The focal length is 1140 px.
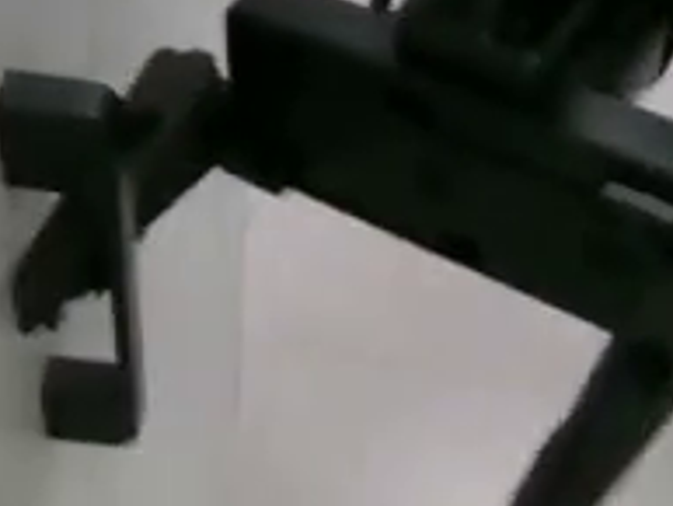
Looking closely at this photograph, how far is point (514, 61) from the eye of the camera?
244 mm

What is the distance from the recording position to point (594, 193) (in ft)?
0.79

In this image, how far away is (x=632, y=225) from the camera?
0.24 m

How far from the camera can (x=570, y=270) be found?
0.26m
